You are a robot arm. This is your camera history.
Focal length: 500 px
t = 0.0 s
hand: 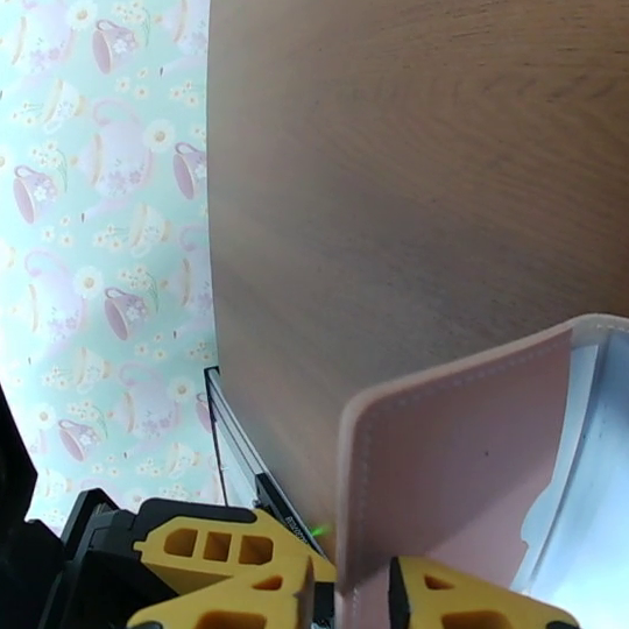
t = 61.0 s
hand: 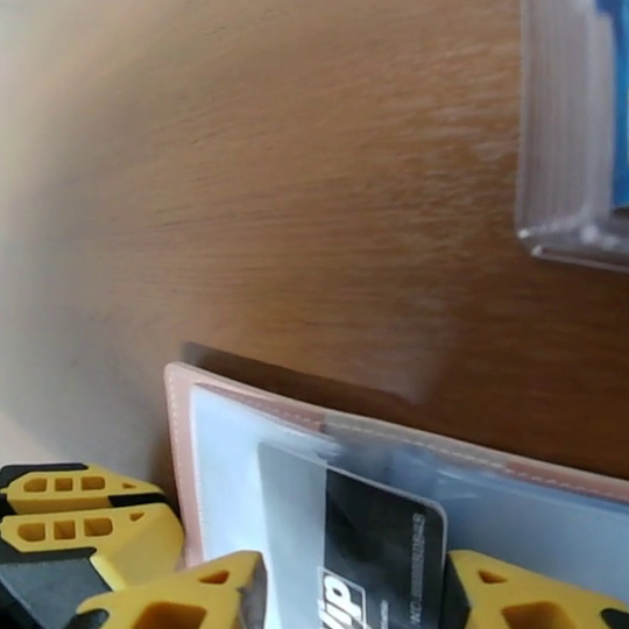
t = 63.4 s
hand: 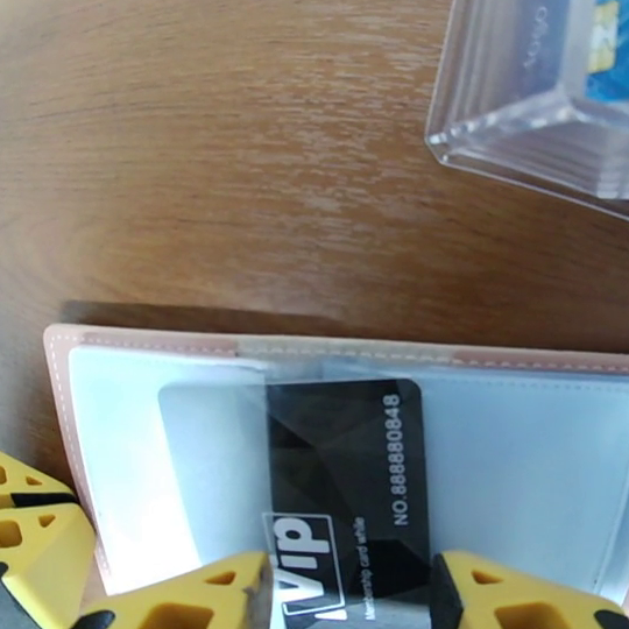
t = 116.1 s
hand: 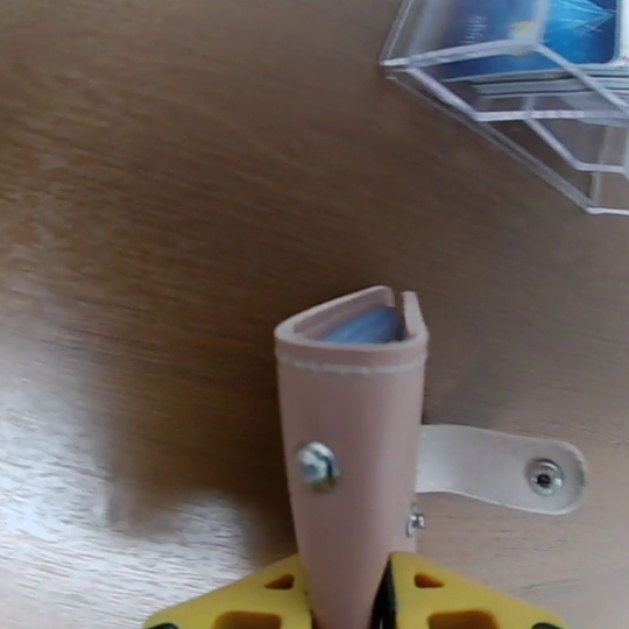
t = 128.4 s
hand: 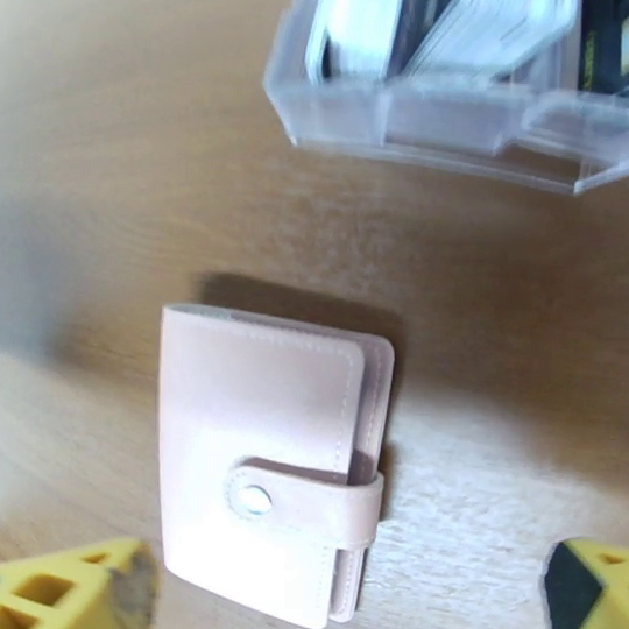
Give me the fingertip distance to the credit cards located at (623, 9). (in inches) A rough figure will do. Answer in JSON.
{"result_in": 5}
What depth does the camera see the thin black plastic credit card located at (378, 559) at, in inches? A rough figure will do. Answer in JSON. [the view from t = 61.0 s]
{"result_in": 4}
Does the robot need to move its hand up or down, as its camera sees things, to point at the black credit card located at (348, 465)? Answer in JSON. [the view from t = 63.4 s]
{"result": "up"}
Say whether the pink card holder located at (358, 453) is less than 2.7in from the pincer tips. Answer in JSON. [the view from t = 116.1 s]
{"result": true}
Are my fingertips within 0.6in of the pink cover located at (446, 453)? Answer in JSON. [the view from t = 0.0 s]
{"result": false}
